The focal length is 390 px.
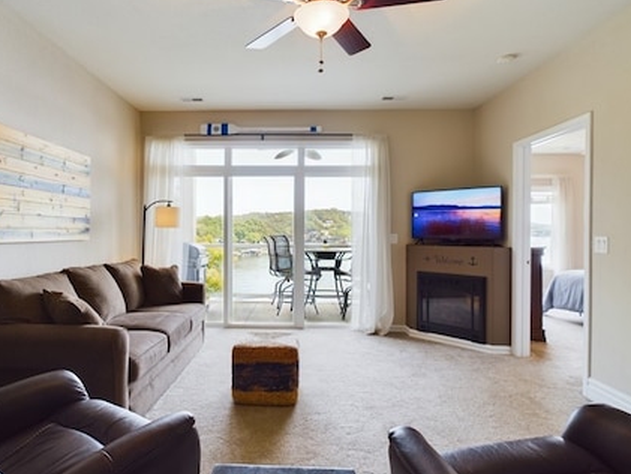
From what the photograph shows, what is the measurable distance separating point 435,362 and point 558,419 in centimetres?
114

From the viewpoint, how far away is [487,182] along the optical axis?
464 centimetres

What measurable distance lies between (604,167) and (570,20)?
3.46 ft

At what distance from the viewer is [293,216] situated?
490cm

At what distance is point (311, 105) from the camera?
465cm

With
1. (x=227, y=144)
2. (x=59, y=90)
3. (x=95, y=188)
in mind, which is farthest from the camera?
(x=227, y=144)

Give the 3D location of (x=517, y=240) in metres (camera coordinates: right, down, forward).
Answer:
(2.01, 0.02, 4.15)

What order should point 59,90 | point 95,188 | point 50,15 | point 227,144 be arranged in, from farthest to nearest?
1. point 227,144
2. point 95,188
3. point 59,90
4. point 50,15

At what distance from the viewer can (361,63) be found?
3.45m

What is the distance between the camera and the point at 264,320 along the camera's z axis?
16.5ft

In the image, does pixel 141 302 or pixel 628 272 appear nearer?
pixel 628 272

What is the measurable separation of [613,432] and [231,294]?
404 centimetres

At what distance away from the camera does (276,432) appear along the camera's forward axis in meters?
2.39

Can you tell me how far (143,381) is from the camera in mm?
2385

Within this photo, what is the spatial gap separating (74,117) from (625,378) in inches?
182

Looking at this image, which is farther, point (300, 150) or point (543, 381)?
point (300, 150)

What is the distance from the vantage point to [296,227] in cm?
490

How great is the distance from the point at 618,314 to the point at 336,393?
2.01 m

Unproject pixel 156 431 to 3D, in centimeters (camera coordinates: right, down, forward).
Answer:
(-50, 60, 120)

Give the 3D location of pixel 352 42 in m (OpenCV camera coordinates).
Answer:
(0.21, -1.18, 2.33)

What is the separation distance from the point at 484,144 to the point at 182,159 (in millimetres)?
3621

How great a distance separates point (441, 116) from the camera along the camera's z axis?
492cm

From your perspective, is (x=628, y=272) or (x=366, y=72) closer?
(x=628, y=272)
